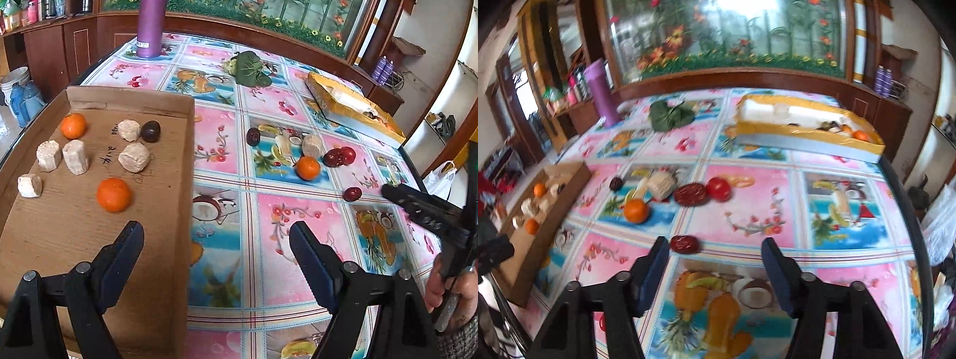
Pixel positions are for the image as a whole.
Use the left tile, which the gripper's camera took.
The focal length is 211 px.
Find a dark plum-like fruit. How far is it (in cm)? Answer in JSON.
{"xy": [151, 131], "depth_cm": 24.0}
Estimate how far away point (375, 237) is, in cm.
22.4
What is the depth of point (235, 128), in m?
0.31
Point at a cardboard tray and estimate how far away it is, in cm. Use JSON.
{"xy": [163, 208], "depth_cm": 19.7}
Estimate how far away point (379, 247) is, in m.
0.21
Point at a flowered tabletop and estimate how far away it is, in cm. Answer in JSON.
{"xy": [283, 284], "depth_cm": 17.0}
